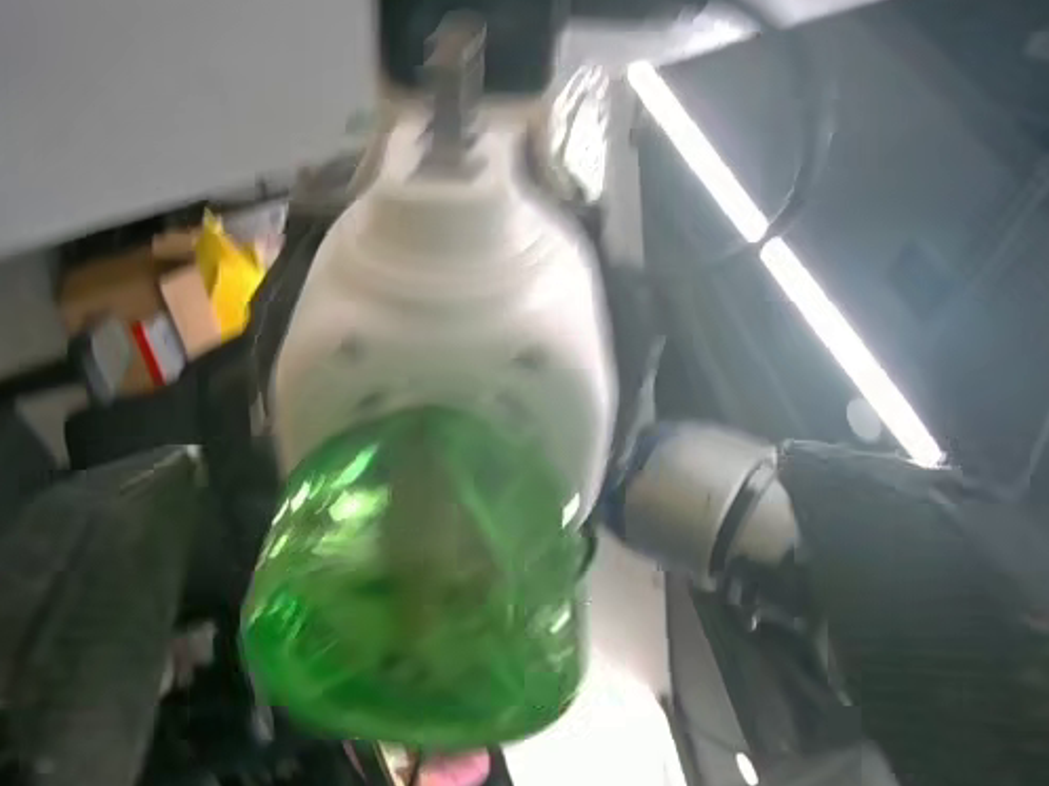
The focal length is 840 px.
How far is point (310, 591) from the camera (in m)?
0.095
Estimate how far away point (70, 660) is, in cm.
6.6
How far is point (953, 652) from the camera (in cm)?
7.2
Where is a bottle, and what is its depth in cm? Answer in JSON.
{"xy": [413, 584], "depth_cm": 9.3}
